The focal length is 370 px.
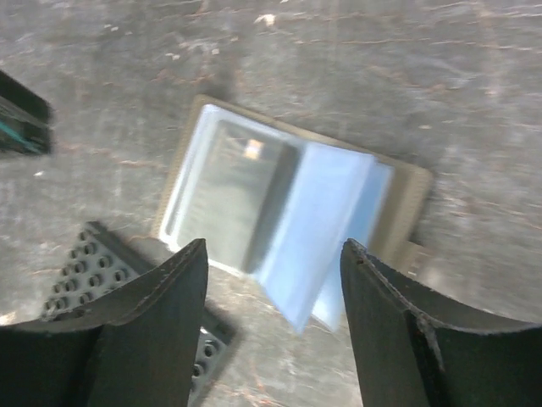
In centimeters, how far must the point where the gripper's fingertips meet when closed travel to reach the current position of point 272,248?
8.0

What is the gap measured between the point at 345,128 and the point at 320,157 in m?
0.03

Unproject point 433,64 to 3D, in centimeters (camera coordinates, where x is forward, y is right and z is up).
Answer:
(20.9, 9.4, 8.0)

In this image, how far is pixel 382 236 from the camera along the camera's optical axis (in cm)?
21.7

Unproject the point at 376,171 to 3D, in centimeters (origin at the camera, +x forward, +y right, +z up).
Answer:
(17.7, 5.1, 1.5)

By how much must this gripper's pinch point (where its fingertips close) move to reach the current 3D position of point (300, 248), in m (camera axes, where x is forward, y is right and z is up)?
(0.062, 0.016, -0.009)

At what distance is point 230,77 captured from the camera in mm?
249

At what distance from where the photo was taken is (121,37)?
0.28m

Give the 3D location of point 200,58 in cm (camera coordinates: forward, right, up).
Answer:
(25.6, -4.9, 10.1)

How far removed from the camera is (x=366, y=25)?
0.724 feet

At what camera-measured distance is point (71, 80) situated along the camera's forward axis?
0.959ft

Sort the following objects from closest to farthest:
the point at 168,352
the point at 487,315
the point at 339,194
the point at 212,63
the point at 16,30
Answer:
the point at 487,315
the point at 168,352
the point at 339,194
the point at 212,63
the point at 16,30

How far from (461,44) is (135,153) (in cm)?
22.6

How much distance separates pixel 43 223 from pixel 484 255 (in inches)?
12.65

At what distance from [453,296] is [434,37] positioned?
0.15m

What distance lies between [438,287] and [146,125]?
0.734 ft

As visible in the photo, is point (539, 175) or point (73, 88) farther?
point (73, 88)

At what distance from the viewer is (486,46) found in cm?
20.0

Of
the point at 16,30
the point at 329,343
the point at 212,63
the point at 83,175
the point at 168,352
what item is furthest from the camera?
the point at 16,30

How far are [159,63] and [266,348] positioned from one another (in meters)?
0.21

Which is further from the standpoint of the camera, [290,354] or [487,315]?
[290,354]

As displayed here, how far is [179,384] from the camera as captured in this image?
105 millimetres

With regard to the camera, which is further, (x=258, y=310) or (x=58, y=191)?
(x=58, y=191)

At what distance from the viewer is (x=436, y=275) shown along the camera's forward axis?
207 mm

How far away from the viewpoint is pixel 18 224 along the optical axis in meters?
0.31

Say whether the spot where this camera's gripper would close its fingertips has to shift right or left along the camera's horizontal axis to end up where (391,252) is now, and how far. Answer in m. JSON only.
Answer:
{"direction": "right", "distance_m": 0.070}

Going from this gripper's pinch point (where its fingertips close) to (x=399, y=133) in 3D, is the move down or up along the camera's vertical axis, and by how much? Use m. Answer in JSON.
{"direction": "up", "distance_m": 0.058}
